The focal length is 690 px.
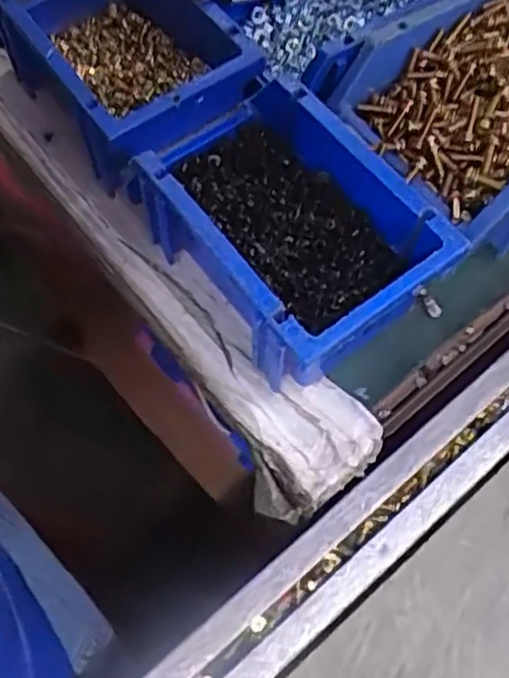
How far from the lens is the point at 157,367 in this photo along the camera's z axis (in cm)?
71.7

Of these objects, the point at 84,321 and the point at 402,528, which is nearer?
the point at 402,528

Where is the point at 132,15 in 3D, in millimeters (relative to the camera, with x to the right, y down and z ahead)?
(-80, -214, 442)

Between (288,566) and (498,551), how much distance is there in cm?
10.6

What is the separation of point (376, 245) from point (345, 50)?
0.366 ft

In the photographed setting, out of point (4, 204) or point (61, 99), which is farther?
point (4, 204)

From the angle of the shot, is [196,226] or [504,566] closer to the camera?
[196,226]

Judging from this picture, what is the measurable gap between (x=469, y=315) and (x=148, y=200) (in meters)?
0.182

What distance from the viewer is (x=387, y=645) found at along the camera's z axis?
33.9 centimetres

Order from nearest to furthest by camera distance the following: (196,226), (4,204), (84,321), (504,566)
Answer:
(196,226) < (504,566) < (84,321) < (4,204)

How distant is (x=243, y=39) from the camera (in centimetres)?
36.3

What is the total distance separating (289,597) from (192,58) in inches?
12.31

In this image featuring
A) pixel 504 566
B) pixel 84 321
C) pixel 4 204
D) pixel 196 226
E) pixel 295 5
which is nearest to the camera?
pixel 196 226

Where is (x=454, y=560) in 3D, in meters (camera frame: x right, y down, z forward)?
(0.100, 0.111, 0.351)

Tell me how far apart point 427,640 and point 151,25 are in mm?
388

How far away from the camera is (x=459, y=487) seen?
367 mm

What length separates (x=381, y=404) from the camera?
0.362 metres

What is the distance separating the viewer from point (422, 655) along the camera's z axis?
0.336 meters

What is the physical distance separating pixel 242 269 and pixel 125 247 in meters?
0.111

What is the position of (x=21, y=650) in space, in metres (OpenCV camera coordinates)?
(-0.148, 0.198, 0.448)

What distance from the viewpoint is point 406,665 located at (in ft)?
1.097

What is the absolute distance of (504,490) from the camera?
364 millimetres

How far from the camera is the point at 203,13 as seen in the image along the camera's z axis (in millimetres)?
382
